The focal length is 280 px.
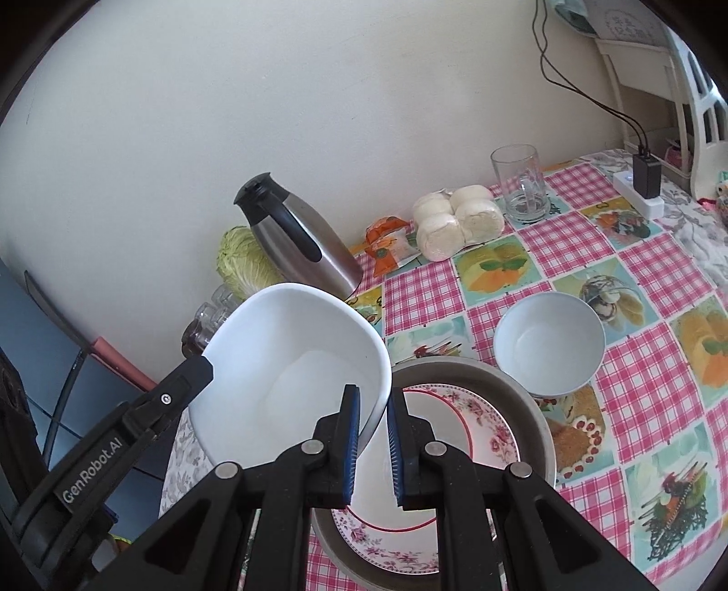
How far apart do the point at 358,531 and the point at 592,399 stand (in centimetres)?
25.9

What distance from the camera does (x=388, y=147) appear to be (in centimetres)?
49.2

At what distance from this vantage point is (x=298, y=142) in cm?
48.1

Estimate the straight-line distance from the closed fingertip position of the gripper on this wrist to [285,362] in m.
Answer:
0.07

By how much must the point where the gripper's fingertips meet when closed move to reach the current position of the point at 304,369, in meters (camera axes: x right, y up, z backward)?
(-0.041, 0.006, -0.038)

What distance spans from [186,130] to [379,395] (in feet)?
2.29

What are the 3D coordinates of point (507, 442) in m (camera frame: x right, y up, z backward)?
(0.111, -0.098, -0.189)

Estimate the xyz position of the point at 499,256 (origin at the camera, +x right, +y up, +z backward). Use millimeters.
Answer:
(195, 96, -378)

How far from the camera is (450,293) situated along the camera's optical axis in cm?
38.9

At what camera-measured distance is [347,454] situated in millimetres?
76

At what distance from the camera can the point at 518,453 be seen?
174 millimetres

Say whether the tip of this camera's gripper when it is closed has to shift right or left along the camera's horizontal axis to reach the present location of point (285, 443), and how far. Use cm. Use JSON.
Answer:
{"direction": "left", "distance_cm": 5.1}

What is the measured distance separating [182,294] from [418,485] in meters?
0.97

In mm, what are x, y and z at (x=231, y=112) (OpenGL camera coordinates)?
(-288, 436, -414)

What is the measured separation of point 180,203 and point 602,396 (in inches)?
35.01

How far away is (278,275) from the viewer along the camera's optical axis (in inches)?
21.86

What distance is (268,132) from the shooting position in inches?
17.96

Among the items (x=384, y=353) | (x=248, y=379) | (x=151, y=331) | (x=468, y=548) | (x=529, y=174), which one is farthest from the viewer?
(x=151, y=331)

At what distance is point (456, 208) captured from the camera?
40.5 centimetres

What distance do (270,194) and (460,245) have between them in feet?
0.99

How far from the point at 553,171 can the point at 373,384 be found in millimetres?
575

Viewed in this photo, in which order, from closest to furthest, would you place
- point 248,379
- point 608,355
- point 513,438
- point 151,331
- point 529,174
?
point 248,379
point 513,438
point 608,355
point 529,174
point 151,331

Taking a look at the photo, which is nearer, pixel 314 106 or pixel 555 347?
pixel 555 347

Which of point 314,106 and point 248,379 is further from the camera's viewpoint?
point 314,106

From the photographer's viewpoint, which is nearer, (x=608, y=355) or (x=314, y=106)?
(x=608, y=355)

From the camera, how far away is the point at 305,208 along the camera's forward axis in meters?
0.44

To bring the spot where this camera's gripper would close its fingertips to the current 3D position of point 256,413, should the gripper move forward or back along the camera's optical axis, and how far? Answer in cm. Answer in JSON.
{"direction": "forward", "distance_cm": 2.7}
